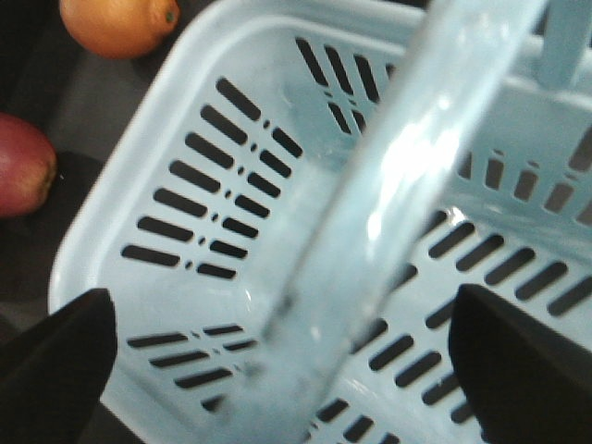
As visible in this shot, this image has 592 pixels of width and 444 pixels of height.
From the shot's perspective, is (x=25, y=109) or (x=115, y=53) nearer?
(x=115, y=53)

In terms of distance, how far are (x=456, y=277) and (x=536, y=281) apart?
0.143 feet

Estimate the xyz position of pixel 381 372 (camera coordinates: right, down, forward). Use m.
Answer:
(0.061, 0.109, 0.294)

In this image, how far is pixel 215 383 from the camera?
0.232 meters

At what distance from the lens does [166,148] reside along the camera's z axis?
232mm

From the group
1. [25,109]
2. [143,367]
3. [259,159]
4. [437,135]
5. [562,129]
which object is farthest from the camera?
[25,109]

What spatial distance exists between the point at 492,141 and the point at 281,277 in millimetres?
170

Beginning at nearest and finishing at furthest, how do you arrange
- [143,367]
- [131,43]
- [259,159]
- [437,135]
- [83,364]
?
[437,135], [83,364], [143,367], [259,159], [131,43]

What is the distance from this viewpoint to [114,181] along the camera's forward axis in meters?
0.222

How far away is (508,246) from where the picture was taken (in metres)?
0.281

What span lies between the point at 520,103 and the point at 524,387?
0.457ft

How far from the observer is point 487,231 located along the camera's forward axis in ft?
0.941

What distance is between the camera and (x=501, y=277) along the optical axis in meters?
0.279

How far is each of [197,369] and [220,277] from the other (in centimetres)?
9.4

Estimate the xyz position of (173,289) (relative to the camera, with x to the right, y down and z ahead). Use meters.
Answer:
(-0.066, 0.052, 0.271)

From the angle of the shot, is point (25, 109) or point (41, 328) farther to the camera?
point (25, 109)

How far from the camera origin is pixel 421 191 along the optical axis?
0.075m

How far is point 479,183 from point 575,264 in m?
0.071

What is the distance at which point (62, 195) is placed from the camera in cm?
44.0

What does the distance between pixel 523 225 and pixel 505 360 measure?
0.213 meters

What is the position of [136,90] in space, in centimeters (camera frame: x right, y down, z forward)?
(-14.2, -10.7, 43.8)

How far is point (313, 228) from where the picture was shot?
1.070ft

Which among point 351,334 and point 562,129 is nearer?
point 351,334
